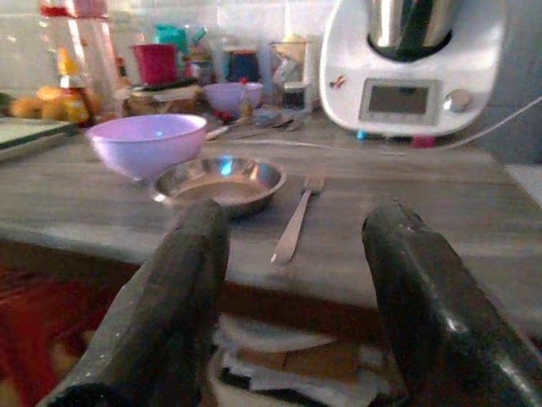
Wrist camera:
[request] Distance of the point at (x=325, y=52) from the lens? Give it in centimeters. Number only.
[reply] 62.3
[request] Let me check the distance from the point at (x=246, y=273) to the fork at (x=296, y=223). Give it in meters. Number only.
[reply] 0.083
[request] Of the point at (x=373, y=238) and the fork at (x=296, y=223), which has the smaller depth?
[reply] point at (x=373, y=238)
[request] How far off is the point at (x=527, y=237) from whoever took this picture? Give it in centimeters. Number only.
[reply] 30.9
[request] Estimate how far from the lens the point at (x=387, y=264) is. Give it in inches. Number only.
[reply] 3.2
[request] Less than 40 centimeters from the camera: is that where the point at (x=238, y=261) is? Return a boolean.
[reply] True
